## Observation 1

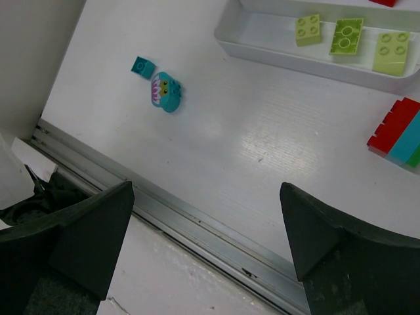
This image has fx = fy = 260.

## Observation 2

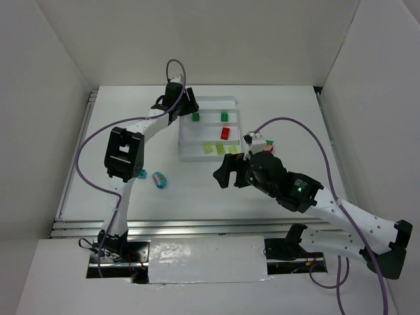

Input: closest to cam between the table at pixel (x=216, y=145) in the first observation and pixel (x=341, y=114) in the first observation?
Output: pixel (x=341, y=114) in the first observation
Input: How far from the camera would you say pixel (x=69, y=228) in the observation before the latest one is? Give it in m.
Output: 0.086
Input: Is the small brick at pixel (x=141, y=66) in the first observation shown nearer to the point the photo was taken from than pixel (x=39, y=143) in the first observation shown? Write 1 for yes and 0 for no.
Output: 1
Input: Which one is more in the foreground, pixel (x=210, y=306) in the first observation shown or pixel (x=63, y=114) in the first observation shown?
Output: pixel (x=210, y=306) in the first observation shown
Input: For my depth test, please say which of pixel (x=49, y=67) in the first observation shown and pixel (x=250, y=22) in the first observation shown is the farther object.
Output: pixel (x=49, y=67) in the first observation shown
